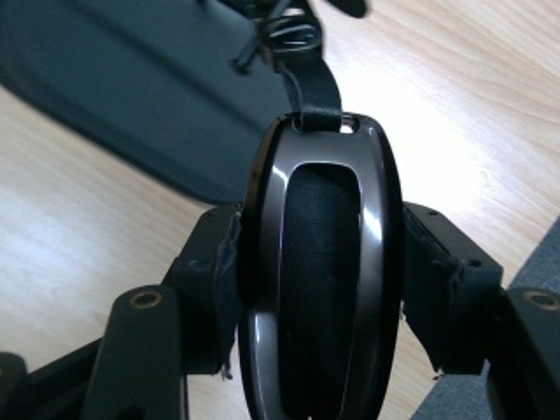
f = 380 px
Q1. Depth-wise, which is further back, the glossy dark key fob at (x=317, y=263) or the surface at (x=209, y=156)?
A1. The surface at (x=209, y=156)

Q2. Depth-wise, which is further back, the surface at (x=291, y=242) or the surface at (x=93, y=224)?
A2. The surface at (x=93, y=224)

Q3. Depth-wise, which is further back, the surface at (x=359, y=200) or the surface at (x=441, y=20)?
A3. The surface at (x=441, y=20)

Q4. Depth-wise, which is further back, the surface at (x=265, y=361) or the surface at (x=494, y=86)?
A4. The surface at (x=494, y=86)

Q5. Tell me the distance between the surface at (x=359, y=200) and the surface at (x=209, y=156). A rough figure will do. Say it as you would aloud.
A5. Ten inches

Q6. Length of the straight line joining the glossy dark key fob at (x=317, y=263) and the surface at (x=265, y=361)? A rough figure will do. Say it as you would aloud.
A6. One inch

